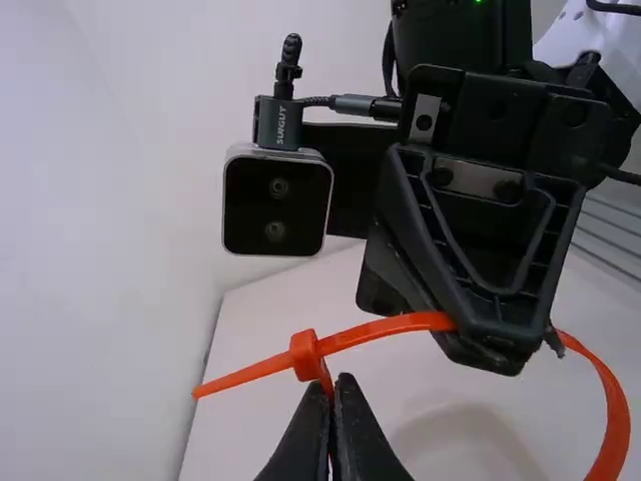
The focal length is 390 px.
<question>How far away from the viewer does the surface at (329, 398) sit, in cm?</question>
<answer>7.6 centimetres</answer>
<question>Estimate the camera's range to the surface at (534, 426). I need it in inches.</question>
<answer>16.0 inches</answer>
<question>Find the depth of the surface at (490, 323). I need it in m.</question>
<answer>0.078 metres</answer>
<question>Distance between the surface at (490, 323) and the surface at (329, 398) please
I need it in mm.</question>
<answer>35 millimetres</answer>
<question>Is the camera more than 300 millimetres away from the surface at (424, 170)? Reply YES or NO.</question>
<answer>NO</answer>
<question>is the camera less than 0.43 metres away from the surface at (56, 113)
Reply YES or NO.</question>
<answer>NO</answer>
